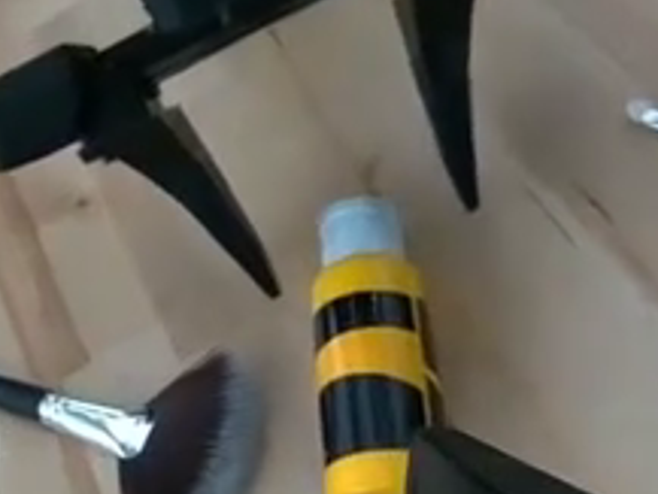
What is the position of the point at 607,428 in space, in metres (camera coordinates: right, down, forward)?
(0.074, 0.050, 0.290)

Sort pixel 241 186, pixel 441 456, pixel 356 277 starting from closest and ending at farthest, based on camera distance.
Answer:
pixel 441 456
pixel 356 277
pixel 241 186

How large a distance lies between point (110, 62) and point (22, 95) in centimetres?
3.0

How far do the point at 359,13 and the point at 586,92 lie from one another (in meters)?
0.10

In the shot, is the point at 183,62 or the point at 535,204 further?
the point at 535,204

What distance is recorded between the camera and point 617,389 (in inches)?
11.62

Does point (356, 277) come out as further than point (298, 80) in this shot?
No

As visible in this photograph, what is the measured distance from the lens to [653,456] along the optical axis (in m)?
0.28

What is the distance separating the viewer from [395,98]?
0.38m

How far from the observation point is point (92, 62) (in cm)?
29.4

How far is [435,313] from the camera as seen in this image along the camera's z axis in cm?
32.4

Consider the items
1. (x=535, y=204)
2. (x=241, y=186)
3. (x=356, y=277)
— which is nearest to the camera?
(x=356, y=277)

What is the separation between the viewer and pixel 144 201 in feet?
1.27

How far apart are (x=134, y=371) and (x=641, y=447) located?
0.536 feet

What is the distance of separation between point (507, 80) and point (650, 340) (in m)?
0.11

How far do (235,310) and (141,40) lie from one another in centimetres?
10.0

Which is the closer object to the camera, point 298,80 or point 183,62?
point 183,62

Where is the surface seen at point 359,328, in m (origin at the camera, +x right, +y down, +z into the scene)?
(0.007, 0.024, 0.291)

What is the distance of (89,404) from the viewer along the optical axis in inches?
13.04

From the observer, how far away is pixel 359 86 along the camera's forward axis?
386mm

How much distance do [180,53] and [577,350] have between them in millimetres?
147

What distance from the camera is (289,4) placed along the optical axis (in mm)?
306

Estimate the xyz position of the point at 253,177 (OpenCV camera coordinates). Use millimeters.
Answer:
(-30, -27, 378)
